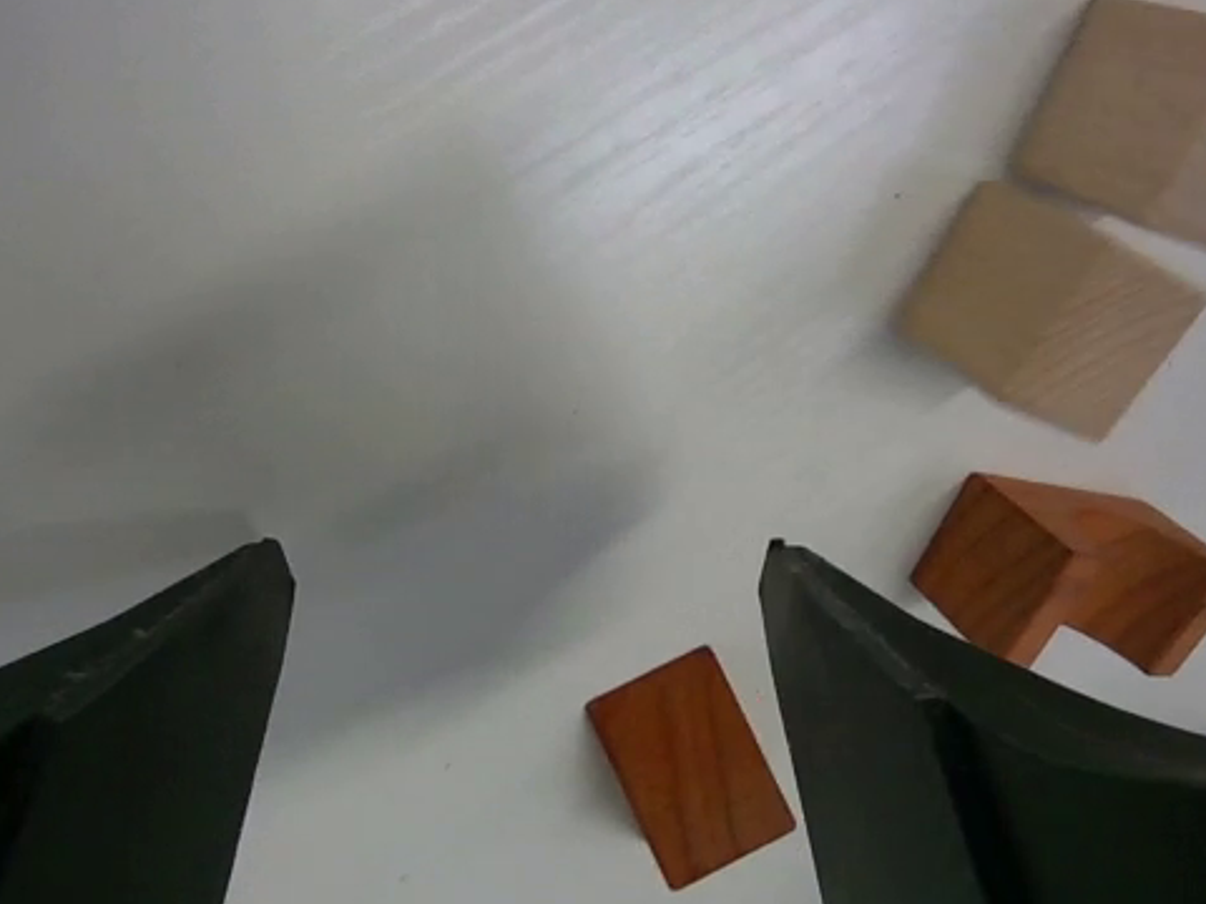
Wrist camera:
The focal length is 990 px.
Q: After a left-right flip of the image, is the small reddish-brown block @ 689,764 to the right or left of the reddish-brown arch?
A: right
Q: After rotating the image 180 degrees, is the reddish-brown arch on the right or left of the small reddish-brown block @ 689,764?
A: left
